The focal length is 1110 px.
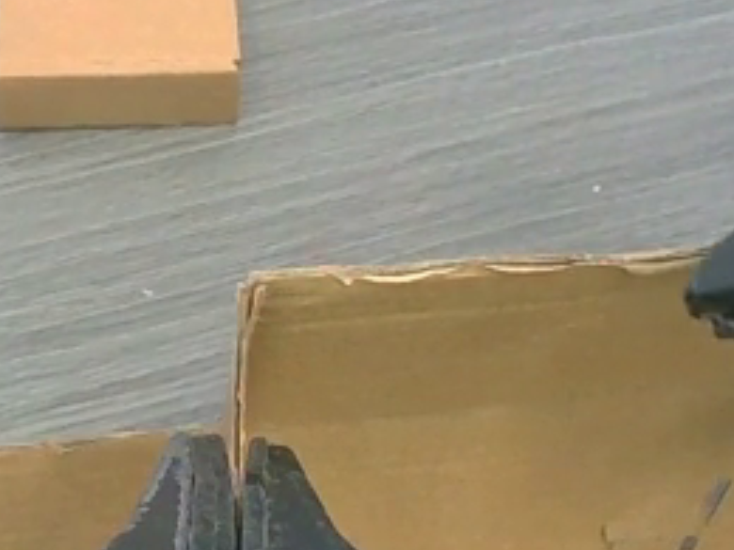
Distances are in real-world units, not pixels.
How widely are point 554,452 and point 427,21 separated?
25.6cm

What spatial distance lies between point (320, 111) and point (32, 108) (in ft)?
0.32

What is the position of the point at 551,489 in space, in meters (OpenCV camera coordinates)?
(0.035, 0.041, 0.214)

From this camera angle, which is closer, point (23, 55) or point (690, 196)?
point (23, 55)

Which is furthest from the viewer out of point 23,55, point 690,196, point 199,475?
point 690,196

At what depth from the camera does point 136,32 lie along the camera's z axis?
0.37 meters

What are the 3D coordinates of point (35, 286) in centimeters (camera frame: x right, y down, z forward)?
(-10.3, 0.4, 33.6)

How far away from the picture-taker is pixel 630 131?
0.40m

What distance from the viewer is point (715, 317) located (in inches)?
5.09

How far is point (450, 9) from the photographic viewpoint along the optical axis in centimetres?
43.0

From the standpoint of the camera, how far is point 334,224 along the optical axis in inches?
14.28

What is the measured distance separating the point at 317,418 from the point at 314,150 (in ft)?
0.70

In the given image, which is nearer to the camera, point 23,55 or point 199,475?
point 199,475

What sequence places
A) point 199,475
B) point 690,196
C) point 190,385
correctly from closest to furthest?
point 199,475
point 190,385
point 690,196

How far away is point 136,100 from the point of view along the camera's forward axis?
367 millimetres

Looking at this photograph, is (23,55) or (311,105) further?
(311,105)

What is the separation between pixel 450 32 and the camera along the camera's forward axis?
422 mm

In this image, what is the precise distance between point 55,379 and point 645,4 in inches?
10.58

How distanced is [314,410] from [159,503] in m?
0.06

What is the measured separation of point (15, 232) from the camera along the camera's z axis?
34.8 cm

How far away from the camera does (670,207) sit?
0.38 meters

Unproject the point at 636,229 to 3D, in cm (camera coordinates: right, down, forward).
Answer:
(8.7, -1.4, 37.4)

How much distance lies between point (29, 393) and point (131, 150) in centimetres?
9.8
